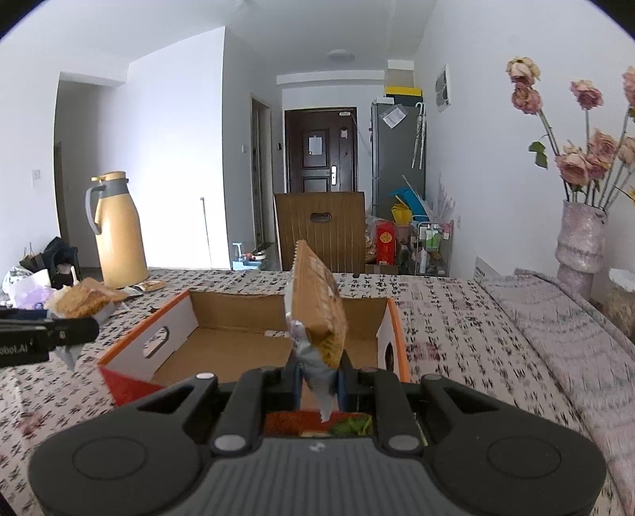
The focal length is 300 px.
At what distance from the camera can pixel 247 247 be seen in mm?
3431

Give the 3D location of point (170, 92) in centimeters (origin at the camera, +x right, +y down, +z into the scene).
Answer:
(-156.2, -204.8, 232.8)

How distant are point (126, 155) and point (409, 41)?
11.205 ft

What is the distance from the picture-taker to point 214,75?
2.243 m

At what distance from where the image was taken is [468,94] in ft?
4.356

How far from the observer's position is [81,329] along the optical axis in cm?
13.6

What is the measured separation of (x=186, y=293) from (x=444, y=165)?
2230 millimetres

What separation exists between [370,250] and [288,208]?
2.672 feet

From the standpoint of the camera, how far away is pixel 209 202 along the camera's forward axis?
2.739 m

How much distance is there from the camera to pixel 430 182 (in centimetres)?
259.3

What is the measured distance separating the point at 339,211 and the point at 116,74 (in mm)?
3335

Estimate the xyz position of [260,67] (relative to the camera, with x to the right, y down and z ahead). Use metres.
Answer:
(-0.787, -2.972, 3.143)

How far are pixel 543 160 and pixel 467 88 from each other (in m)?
1.333

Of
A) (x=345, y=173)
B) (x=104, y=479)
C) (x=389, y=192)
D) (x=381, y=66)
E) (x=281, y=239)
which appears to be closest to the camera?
(x=104, y=479)

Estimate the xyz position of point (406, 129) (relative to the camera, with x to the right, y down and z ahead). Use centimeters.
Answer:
(90.3, -161.8, 263.2)

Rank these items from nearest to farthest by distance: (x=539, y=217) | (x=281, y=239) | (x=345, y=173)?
(x=539, y=217)
(x=281, y=239)
(x=345, y=173)

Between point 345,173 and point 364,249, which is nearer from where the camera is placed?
point 364,249

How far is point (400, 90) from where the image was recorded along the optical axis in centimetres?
260.6

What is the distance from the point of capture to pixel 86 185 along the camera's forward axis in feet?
9.238

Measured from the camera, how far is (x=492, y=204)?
4.043ft

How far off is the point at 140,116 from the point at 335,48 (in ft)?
8.088

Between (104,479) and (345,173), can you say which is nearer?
(104,479)
